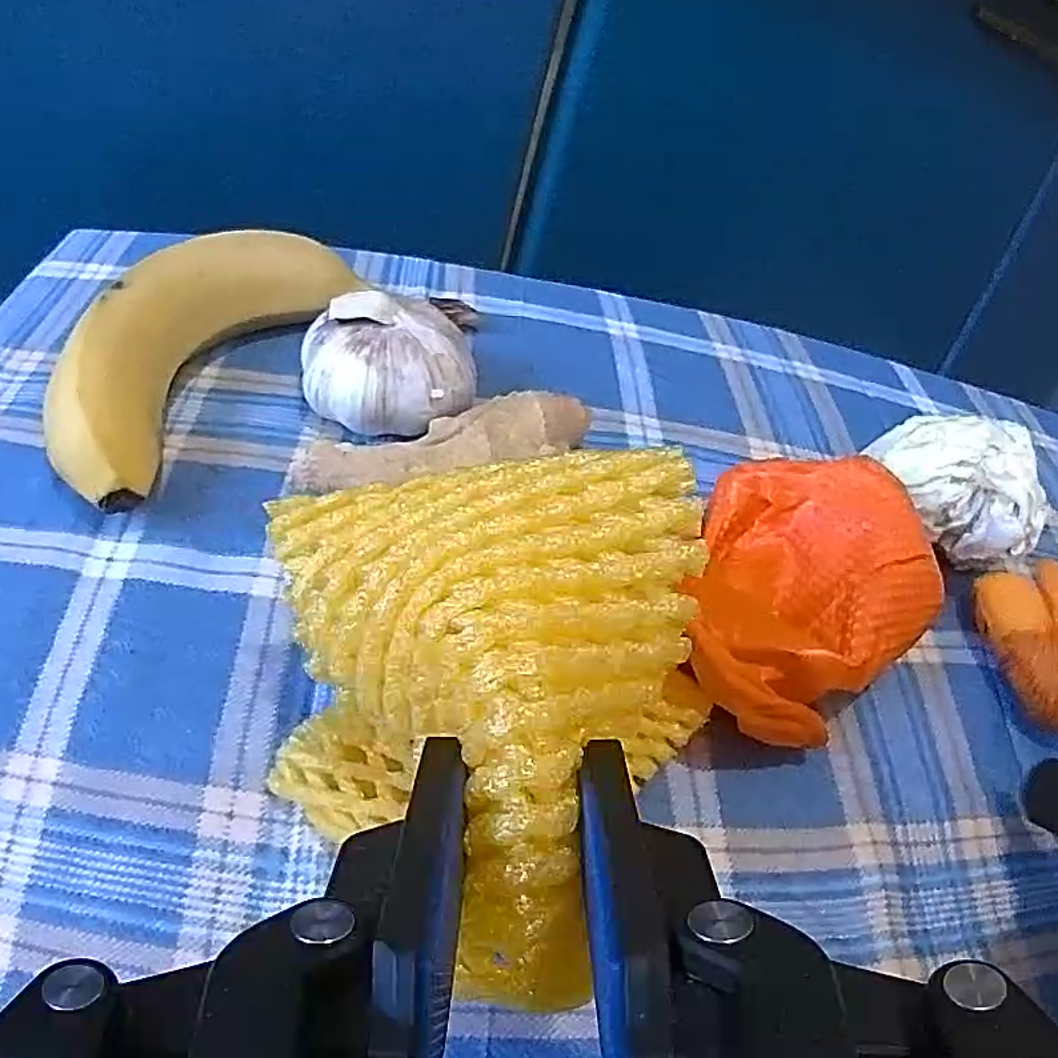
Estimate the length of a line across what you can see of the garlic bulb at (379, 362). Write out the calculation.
Actual size ≈ 5.3 cm
Edges: (301, 360), (473, 365)
Size in the image = √((473 - 301)² + (365 - 360)²) = 172 px
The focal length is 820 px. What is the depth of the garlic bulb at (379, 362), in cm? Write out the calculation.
Distance from the camera = focal length · actual size / size in the image = 820 · 5.3 / 172 = 25.3 cm
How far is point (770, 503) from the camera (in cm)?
21.4
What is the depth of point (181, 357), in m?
0.242
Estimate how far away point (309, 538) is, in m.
0.144
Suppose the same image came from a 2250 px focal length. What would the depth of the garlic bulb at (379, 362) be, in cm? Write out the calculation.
Distance from the camera = focal length · actual size / size in the image = 2250 · 5.3 / 172 = 69.3 cm
